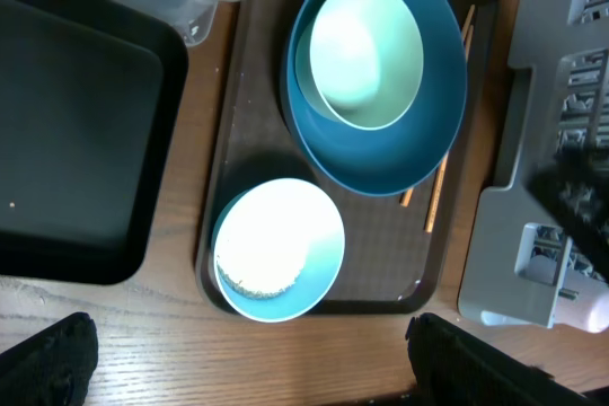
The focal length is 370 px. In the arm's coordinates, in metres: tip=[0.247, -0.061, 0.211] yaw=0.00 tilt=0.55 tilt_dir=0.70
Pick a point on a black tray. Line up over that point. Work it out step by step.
Black tray: pixel (37, 82)
Going straight down, the gripper lands at: (136, 217)
Offset right in the picture: about -0.064 m
Offset up in the picture: about 0.097 m
Picture right, in the arm's axes = (cos(yaw), sin(yaw)) = (cos(0.00), sin(0.00)) = (1.000, 0.000)
Picture up, in the arm's axes = (-sin(yaw), cos(yaw)) = (0.000, 1.000)
Move = offset right * picture right + offset up * picture up = -0.064 * (1.000, 0.000) + 0.097 * (0.000, 1.000) = (-0.064, 0.097) m
Target = tip + move = (0.247, -0.061) + (-0.064, 0.097) = (0.183, 0.036) m
Distance to move = sqrt((-0.064)^2 + 0.097^2) = 0.116 m
Already lined up (within 0.02 m)? 0.116 >= 0.02, so no
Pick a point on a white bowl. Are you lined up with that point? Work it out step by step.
White bowl: pixel (360, 56)
Going straight down, the gripper lands at: (136, 217)
Offset right in the picture: about 0.206 m
Offset up in the picture: about 0.143 m
Picture right, in the arm's axes = (cos(yaw), sin(yaw)) = (cos(0.00), sin(0.00)) = (1.000, 0.000)
Picture up, in the arm's axes = (-sin(yaw), cos(yaw)) = (0.000, 1.000)
Move = offset right * picture right + offset up * picture up = 0.206 * (1.000, 0.000) + 0.143 * (0.000, 1.000) = (0.206, 0.143) m
Target = tip + move = (0.247, -0.061) + (0.206, 0.143) = (0.453, 0.082) m
Distance to move = sqrt(0.206^2 + 0.143^2) = 0.251 m
Lined up (within 0.02 m)? 0.251 >= 0.02, so no
